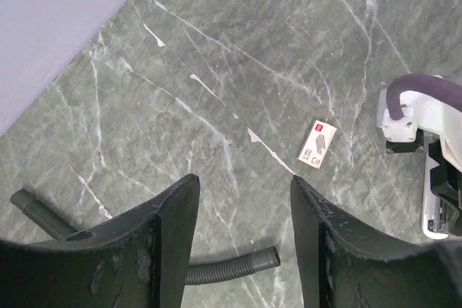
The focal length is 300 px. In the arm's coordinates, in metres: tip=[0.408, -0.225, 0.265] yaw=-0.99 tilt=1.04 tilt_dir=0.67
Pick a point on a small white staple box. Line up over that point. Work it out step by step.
Small white staple box: pixel (315, 146)
Spot straight below the gripper: (281, 186)
Offset right in the image ≈ 0.043 m
Offset up in the image ≈ 0.048 m
Image right, in the arm's axes = (cos(yaw), sin(yaw)) = (cos(-0.99), sin(-0.99)) = (0.549, -0.836)
Image up, in the arm's axes = (-sin(yaw), cos(yaw)) = (0.836, 0.549)
Move = offset right × image right + offset up × image up = 0.043 × (0.549, -0.836) + 0.048 × (0.836, 0.549) = (0.064, -0.010) m
Target = tip + move = (0.408, -0.225) + (0.064, -0.010) = (0.472, -0.235) m
Distance to move = √(0.064² + (-0.010)²) = 0.065 m
Lined up already (within 0.02 m)? 0.065 ≥ 0.02, so no
